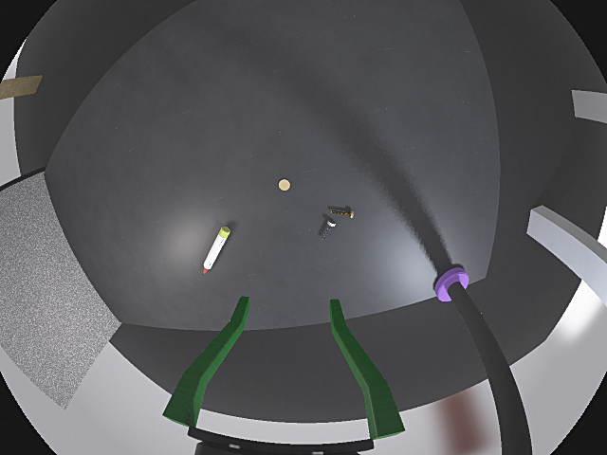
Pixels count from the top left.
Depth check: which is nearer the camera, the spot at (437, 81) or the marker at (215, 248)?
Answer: spot at (437, 81)
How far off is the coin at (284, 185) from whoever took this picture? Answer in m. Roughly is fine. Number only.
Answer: 0.33
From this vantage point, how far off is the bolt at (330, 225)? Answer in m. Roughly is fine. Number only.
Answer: 0.34
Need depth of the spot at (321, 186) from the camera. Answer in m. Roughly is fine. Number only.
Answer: 0.33
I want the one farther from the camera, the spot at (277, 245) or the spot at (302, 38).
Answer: spot at (277, 245)
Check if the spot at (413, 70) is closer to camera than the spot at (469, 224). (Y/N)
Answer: Y
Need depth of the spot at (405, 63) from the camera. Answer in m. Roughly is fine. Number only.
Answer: 0.23
